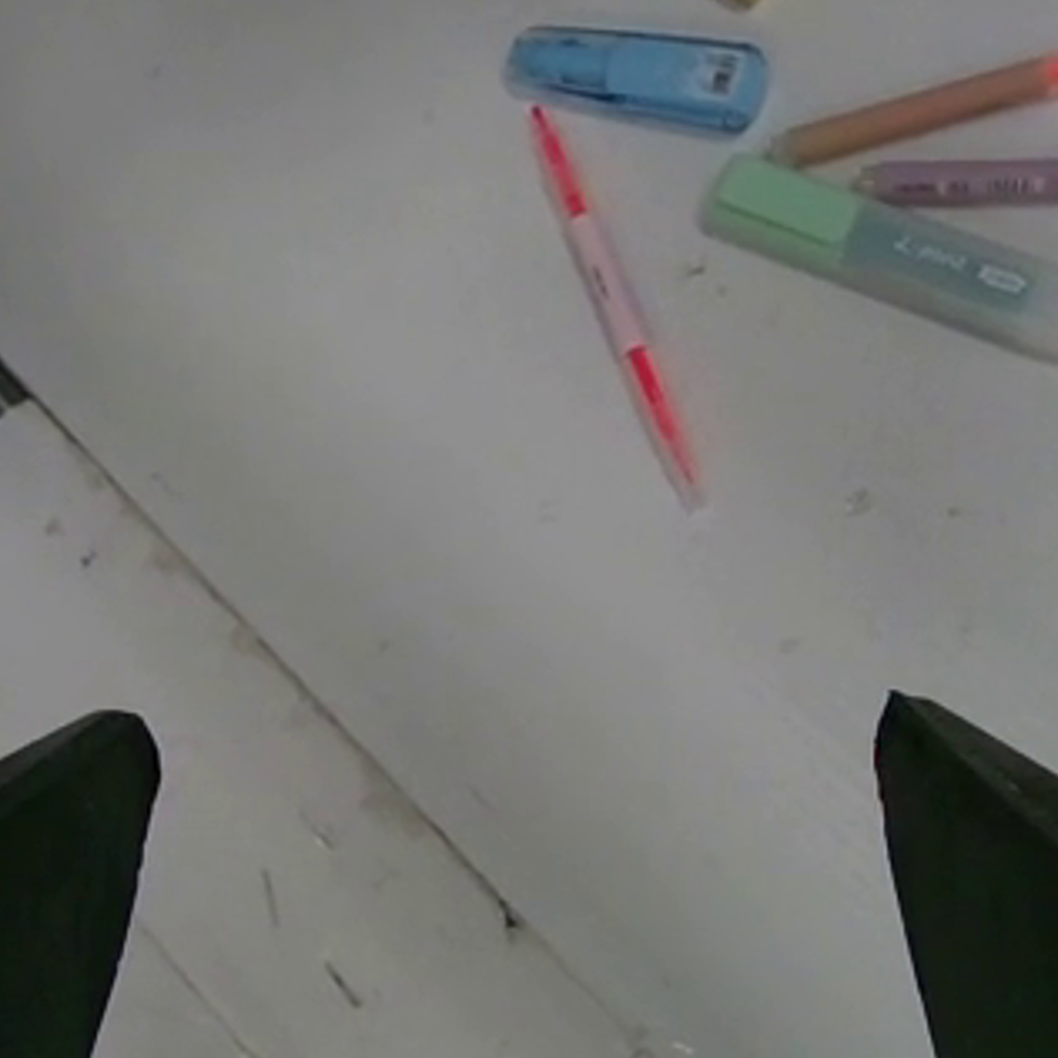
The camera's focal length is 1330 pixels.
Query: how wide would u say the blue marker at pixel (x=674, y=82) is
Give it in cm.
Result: Approx. 2.6 cm.
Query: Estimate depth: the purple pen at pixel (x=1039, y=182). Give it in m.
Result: Approx. 0.375 m.
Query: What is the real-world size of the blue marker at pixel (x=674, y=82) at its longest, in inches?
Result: Approx. 3.4 in.
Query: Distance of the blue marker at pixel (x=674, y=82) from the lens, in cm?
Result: Approx. 40.7 cm.
